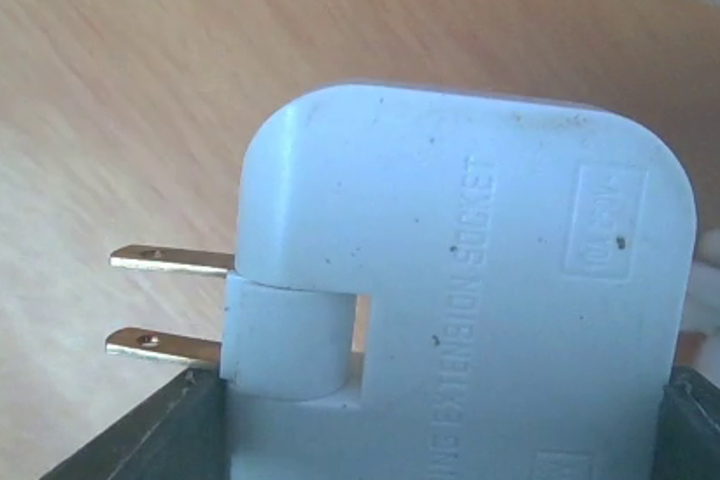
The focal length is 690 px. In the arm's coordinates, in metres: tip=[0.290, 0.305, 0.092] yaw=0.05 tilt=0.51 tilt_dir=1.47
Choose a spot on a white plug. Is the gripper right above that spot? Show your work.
White plug: pixel (515, 235)
Where the gripper would land: (439, 405)
Gap right in the picture: about 0.007 m
Gap up in the picture: about 0.024 m
Picture right, in the arm's axes = (cos(yaw), sin(yaw)) = (cos(0.05), sin(0.05)) = (0.999, 0.050)
Picture up, in the arm's axes = (-sin(yaw), cos(yaw)) = (-0.050, 0.999)
Move = gap right * picture right + gap up * picture up = 0.007 * (0.999, 0.050) + 0.024 * (-0.050, 0.999) = (0.006, 0.024) m
Goal = tip + move = (0.290, 0.305) + (0.006, 0.024) = (0.296, 0.329) m
Distance to move = sqrt(0.006^2 + 0.024^2) = 0.025 m
Lined up (within 0.02 m)? 0.025 >= 0.02, so no
